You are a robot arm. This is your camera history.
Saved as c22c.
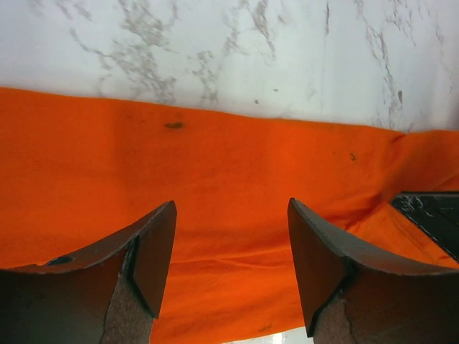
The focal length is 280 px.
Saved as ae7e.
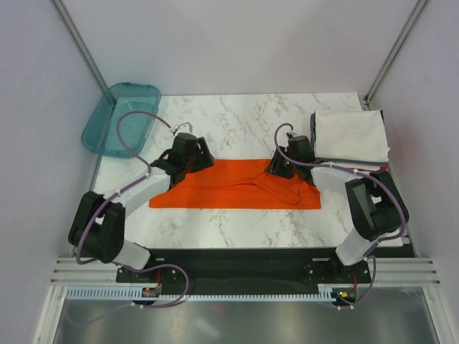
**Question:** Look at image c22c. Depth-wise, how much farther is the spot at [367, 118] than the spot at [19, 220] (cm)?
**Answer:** 11.8 cm more distance.

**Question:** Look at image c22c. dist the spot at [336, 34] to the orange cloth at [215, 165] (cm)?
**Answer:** It comes to 17.9 cm.

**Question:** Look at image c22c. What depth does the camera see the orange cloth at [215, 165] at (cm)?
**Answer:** The depth is 23.0 cm.

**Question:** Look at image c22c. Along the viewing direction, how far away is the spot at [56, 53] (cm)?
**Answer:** 18.6 cm or so.

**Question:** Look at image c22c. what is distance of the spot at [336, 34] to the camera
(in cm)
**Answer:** Roughly 27.4 cm from the viewpoint.

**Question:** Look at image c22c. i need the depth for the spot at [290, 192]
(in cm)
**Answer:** Roughly 26.2 cm from the viewpoint.

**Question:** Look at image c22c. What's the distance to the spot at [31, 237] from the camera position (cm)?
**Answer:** 18.5 cm, roughly.

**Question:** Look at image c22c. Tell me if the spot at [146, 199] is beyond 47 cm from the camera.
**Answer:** no

